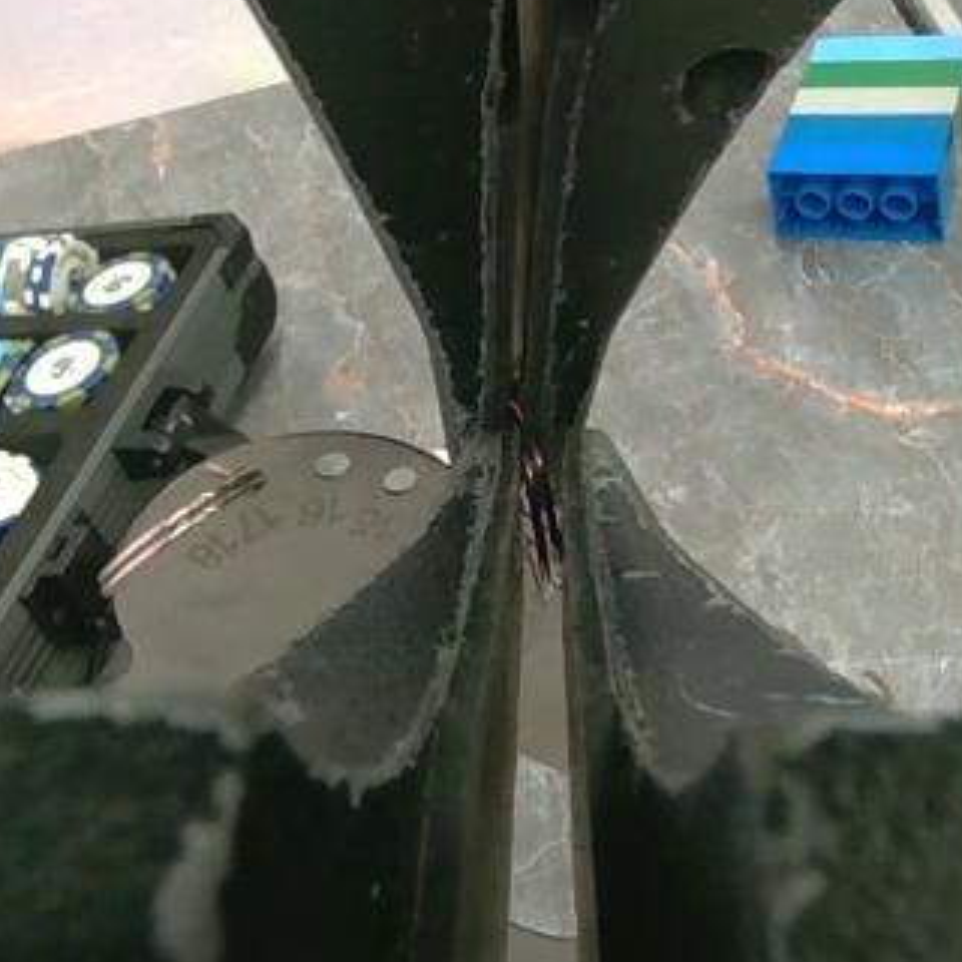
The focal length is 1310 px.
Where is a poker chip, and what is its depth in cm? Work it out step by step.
Position in the image: (64, 371)
Endpoints: (22, 412), (103, 332)
Span in pixels = √((103 − 22)² + (412 − 332)²) = 114 px
Real span ≈ 3.9 cm
Depth = focal length × real span ÷ span in pixels = 1310 × 3.9 ÷ 114 = 44.8 cm
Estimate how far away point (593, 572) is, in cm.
10.1
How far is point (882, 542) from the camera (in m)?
0.388
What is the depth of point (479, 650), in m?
0.086
